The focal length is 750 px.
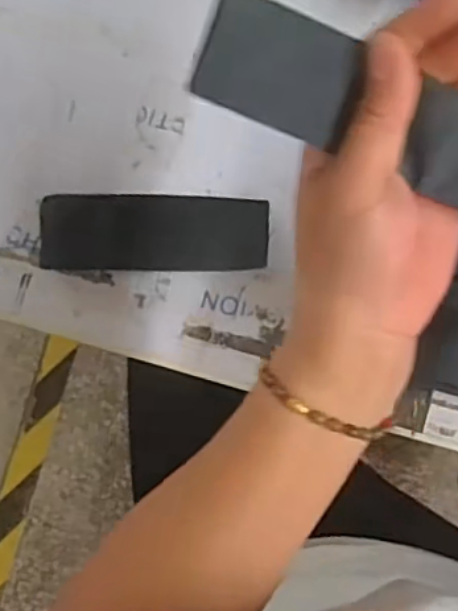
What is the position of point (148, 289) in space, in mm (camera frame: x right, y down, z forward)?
(-53, -11, 510)

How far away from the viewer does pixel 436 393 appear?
1.540 feet

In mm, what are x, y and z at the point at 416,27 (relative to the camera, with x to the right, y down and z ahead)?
(70, -104, 276)

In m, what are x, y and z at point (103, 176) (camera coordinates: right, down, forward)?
(-0.085, -0.089, 0.526)

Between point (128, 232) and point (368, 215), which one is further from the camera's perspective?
point (128, 232)

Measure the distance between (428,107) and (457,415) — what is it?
240 mm

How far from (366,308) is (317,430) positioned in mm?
60

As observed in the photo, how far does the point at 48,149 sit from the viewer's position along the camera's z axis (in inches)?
20.96

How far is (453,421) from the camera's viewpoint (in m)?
0.466

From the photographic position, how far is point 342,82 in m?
0.293

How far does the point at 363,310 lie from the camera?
0.988 feet

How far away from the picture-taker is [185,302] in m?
0.501

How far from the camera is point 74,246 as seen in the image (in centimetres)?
51.4

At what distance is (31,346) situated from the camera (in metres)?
1.314

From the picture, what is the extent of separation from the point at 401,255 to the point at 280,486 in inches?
4.55

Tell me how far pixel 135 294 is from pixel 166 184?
0.258 feet

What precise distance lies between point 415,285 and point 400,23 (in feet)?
0.337

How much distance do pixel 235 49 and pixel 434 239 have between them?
0.111m

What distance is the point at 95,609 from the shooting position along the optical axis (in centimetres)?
34.4
